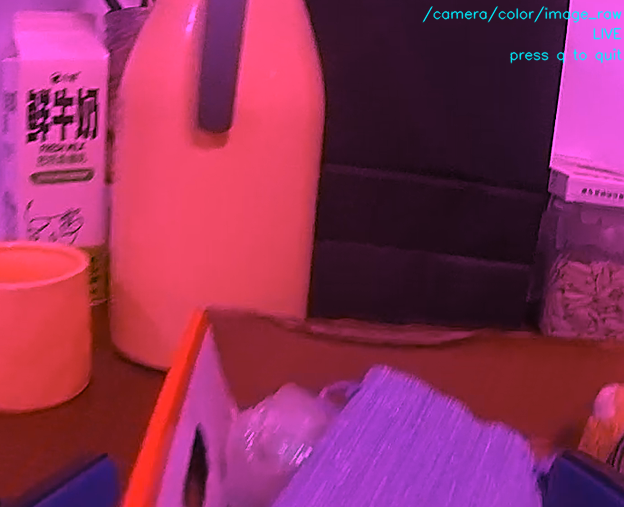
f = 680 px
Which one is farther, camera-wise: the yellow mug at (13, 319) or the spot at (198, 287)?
the spot at (198, 287)

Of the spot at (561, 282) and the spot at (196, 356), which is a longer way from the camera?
the spot at (561, 282)

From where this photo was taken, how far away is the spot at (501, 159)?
53.3 centimeters

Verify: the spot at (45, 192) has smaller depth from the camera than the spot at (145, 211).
no

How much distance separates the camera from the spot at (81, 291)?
37.6 centimeters

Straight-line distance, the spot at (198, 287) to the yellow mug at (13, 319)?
11.8 centimeters

